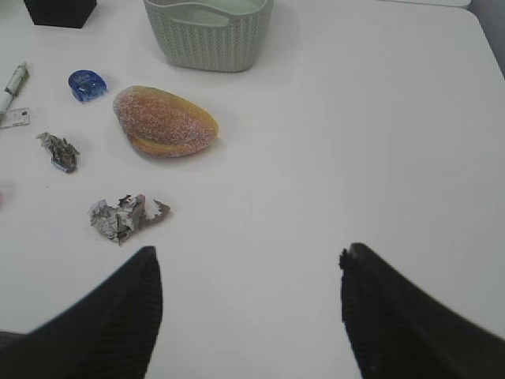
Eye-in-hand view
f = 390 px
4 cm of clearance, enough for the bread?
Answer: no
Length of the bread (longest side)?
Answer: roughly 10.7 cm
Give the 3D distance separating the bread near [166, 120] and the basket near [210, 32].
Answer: roughly 13.4 cm
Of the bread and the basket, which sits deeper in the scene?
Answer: the basket
